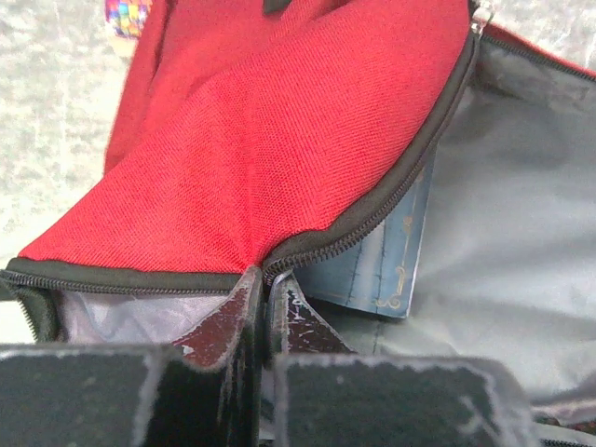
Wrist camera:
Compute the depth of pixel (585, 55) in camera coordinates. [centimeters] Approximately 44.6 cm.
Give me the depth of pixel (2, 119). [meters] 0.351 m.
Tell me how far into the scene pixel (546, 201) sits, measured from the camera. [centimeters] Depth: 30.7 cm.
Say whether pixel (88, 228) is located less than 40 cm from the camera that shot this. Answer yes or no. yes
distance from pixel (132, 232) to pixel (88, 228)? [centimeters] It's about 1.8 cm.
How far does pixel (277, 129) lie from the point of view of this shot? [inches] The depth is 6.3 in.
